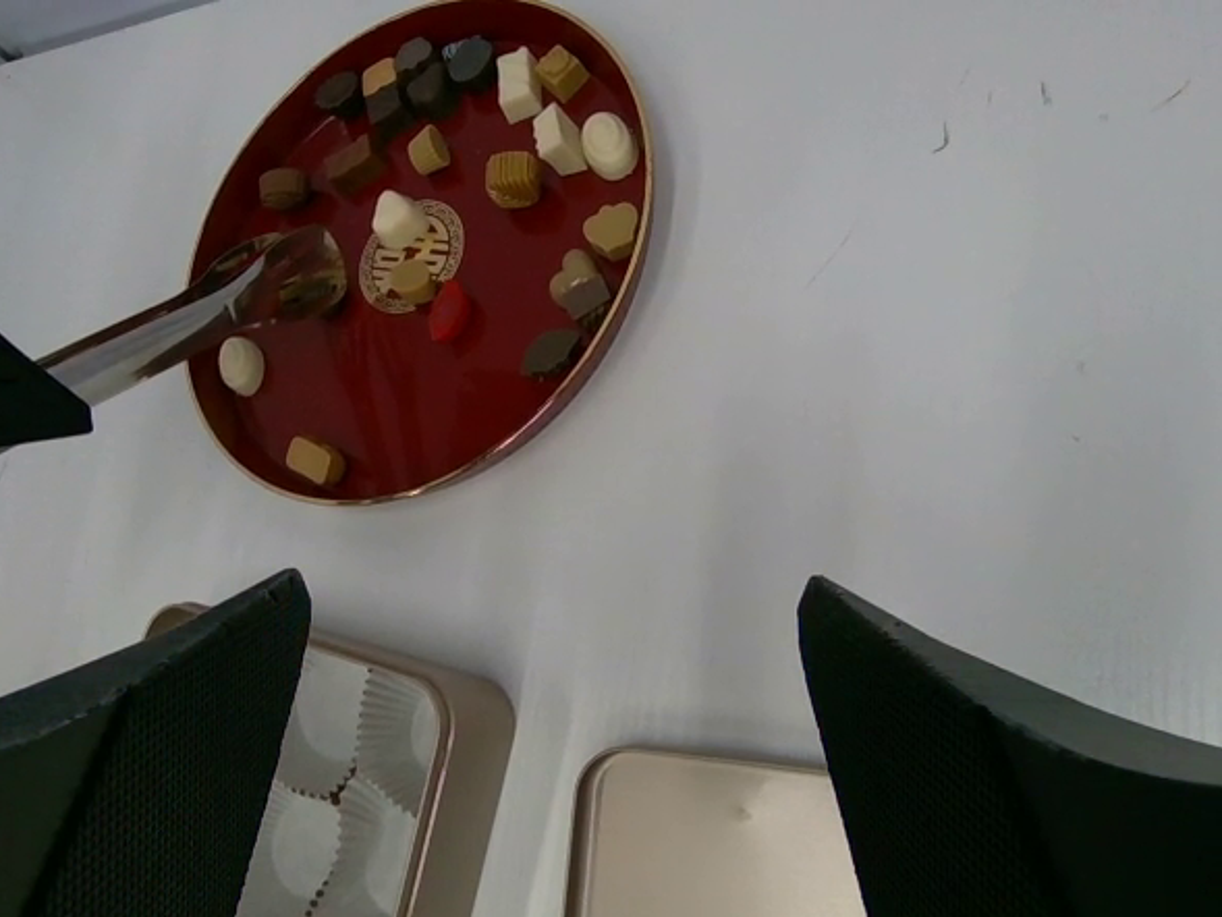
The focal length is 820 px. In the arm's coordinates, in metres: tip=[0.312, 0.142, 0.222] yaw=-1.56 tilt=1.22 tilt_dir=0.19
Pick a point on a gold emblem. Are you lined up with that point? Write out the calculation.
Gold emblem: at (440, 247)
Going straight down, the gripper lands at: (774, 682)
Offset right in the image ≈ -0.164 m
Offset up in the image ≈ 0.240 m
Image right, in the arm's axes = (cos(yaw), sin(yaw)) = (cos(-1.56), sin(-1.56)) = (0.011, -1.000)
Image up, in the arm's axes = (-sin(yaw), cos(yaw)) = (1.000, 0.011)
Move = offset right × image right + offset up × image up = -0.164 × (0.011, -1.000) + 0.240 × (1.000, 0.011) = (0.238, 0.167) m
Target = tip + move = (0.312, 0.142) + (0.238, 0.167) = (0.550, 0.309) m
Distance to move = √(0.238² + 0.167²) = 0.291 m
Lined up (within 0.02 m)? 0.291 ≥ 0.02, so no
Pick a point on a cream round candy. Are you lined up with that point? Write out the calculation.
Cream round candy: at (606, 140)
Going straight down, the gripper lands at: (774, 682)
Offset right in the image ≈ -0.059 m
Offset up in the image ≈ 0.267 m
Image right, in the arm's axes = (cos(yaw), sin(yaw)) = (cos(-1.56), sin(-1.56)) = (0.011, -1.000)
Image up, in the arm's axes = (-sin(yaw), cos(yaw)) = (1.000, 0.011)
Move = offset right × image right + offset up × image up = -0.059 × (0.011, -1.000) + 0.267 × (1.000, 0.011) = (0.266, 0.062) m
Target = tip + move = (0.312, 0.142) + (0.266, 0.062) = (0.578, 0.204) m
Distance to move = √(0.266² + 0.062²) = 0.273 m
Lined up (within 0.02 m)? 0.273 ≥ 0.02, so no
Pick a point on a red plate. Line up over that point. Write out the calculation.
Red plate: at (422, 413)
Going straight down, the gripper lands at: (774, 682)
Offset right in the image ≈ -0.171 m
Offset up in the image ≈ 0.143 m
Image right, in the arm's axes = (cos(yaw), sin(yaw)) = (cos(-1.56), sin(-1.56)) = (0.011, -1.000)
Image up, in the arm's axes = (-sin(yaw), cos(yaw)) = (1.000, 0.011)
Move = offset right × image right + offset up × image up = -0.171 × (0.011, -1.000) + 0.143 × (1.000, 0.011) = (0.141, 0.173) m
Target = tip + move = (0.312, 0.142) + (0.141, 0.173) = (0.453, 0.315) m
Distance to move = √(0.141² + 0.173²) = 0.223 m
Lined up before the move (within 0.02 m)? 0.223 ≥ 0.02, so no
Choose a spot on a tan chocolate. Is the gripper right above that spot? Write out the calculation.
Tan chocolate: at (430, 154)
Going straight down, the gripper lands at: (774, 682)
Offset right in the image ≈ -0.165 m
Offset up in the image ≈ 0.293 m
Image right, in the arm's axes = (cos(yaw), sin(yaw)) = (cos(-1.56), sin(-1.56)) = (0.011, -1.000)
Image up, in the arm's axes = (-sin(yaw), cos(yaw)) = (1.000, 0.011)
Move = offset right × image right + offset up × image up = -0.165 × (0.011, -1.000) + 0.293 × (1.000, 0.011) = (0.291, 0.168) m
Target = tip + move = (0.312, 0.142) + (0.291, 0.168) = (0.603, 0.310) m
Distance to move = √(0.291² + 0.168²) = 0.336 m
Lined up (within 0.02 m)? 0.336 ≥ 0.02, so no
